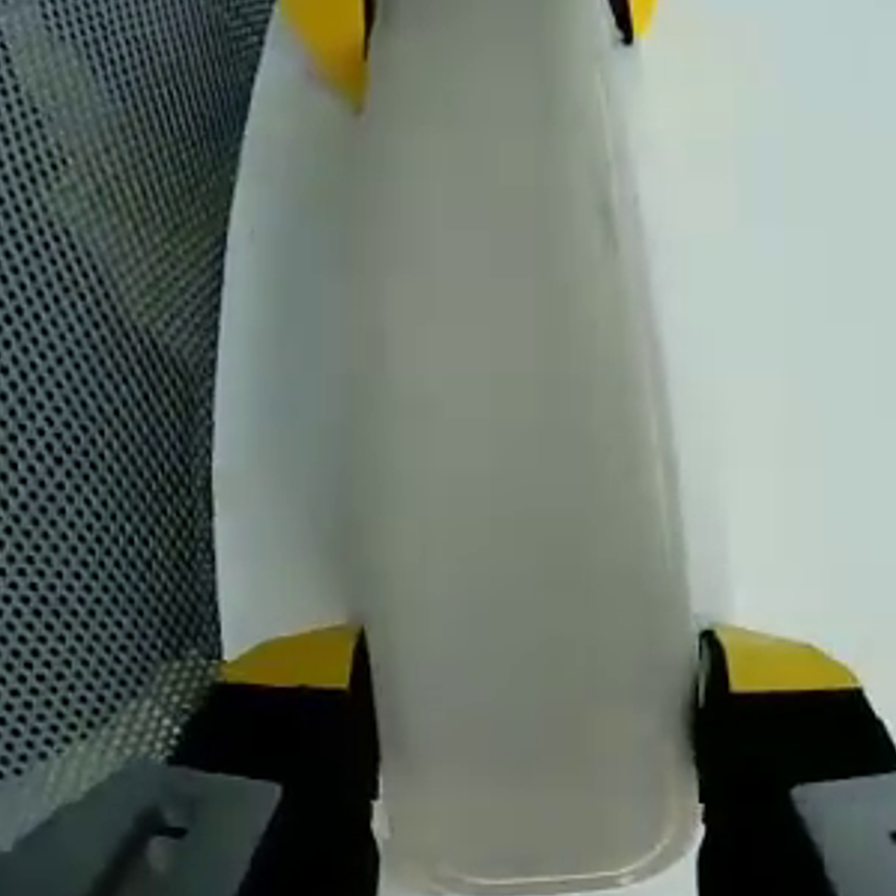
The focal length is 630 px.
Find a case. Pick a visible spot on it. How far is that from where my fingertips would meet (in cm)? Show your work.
Where the fingertips would meet: pixel (574, 614), depth ≈ 12.8 cm
Case: pixel (506, 315), depth ≈ 11.0 cm
Forward = object depth - fingertip depth = 11.0 - 12.8 = -1.8 cm
Right of the fingertips ≈ -1.4 cm
Down from the fingertips ≈ -6.3 cm
Distance = √(forward² + right² + down²) = √((-1.8)² + (-1.4)² + (-6.3)²) = 6.7 cm
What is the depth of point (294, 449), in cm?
13.6
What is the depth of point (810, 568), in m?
0.126
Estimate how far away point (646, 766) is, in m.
0.086
